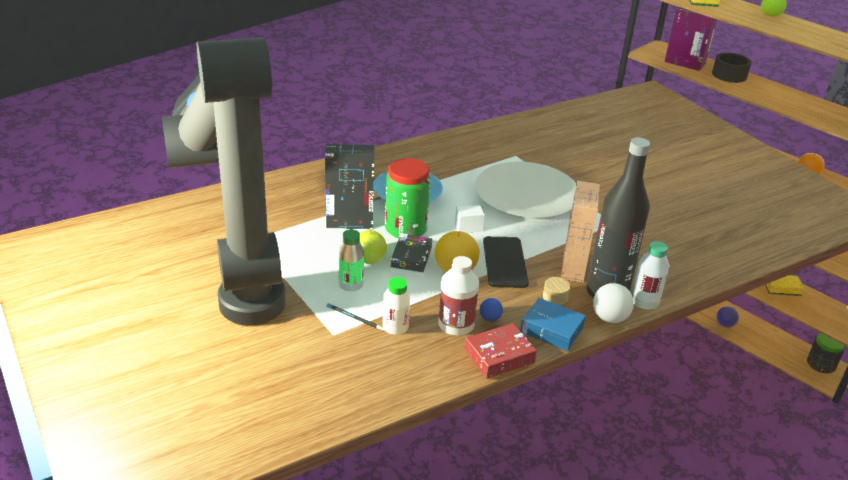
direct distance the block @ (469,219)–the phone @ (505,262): 12 centimetres
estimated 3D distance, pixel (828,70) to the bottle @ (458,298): 377 centimetres
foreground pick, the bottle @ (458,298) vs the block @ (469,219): the bottle
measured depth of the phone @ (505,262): 160 centimetres
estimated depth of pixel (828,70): 444 centimetres
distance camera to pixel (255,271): 139 centimetres
